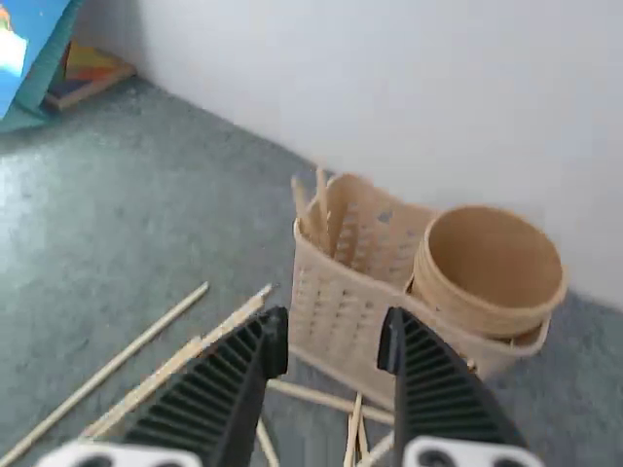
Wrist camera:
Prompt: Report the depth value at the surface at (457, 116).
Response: Approximately 0.398 m.

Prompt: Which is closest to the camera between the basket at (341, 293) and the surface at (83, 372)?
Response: The basket at (341, 293).

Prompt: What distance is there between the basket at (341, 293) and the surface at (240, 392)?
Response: Approximately 0.177 m.

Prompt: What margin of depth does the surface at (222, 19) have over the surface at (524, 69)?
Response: Approximately 0.112 m.

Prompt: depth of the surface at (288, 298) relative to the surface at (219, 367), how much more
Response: Approximately 0.304 m.

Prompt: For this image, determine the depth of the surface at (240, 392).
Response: Approximately 0.092 m.

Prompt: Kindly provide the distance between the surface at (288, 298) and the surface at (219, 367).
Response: Approximately 0.306 m.

